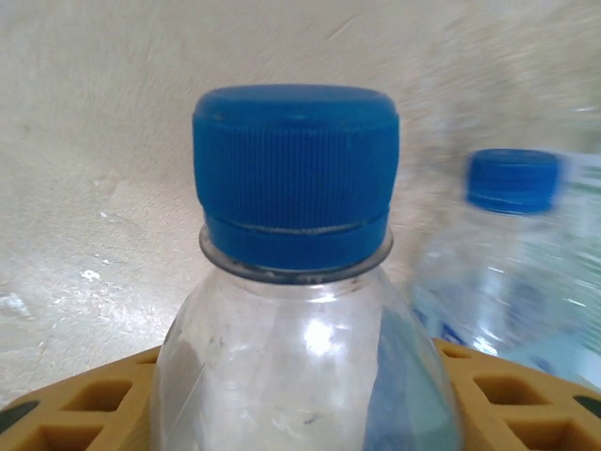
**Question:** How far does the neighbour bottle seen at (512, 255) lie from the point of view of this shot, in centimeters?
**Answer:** Around 12.9 cm.

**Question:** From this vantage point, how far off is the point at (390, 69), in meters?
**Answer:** It's roughly 0.141 m from the lens.

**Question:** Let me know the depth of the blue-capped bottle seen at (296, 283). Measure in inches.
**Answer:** Estimated at 2.2 in.

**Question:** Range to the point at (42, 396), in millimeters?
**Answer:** 66 mm or so.

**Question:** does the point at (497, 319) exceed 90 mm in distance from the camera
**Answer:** yes

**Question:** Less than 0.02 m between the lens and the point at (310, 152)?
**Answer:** no

